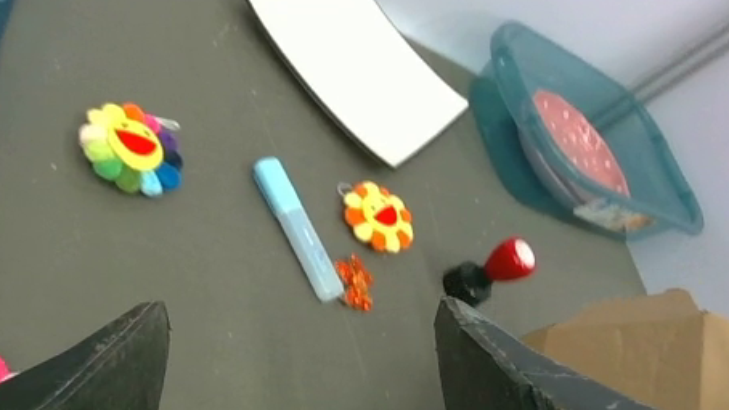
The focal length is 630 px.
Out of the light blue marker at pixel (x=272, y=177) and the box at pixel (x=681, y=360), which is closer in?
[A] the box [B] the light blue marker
[A] the box
